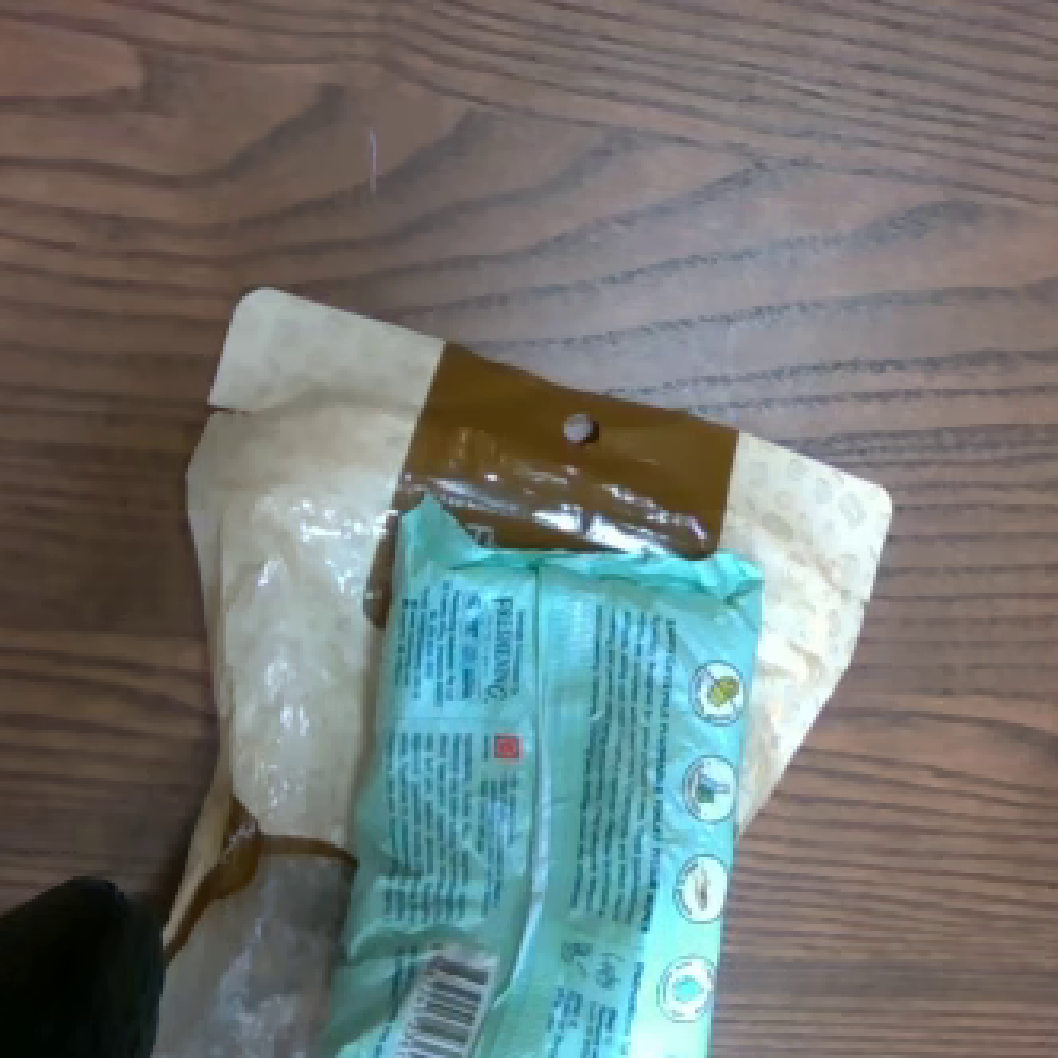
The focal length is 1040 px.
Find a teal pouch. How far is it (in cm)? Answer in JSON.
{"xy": [562, 696], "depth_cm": 20.0}
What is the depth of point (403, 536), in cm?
20.6
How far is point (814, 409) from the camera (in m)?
0.245
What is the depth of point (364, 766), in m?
0.206
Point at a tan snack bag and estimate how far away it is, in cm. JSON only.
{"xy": [371, 419], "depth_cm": 21.4}
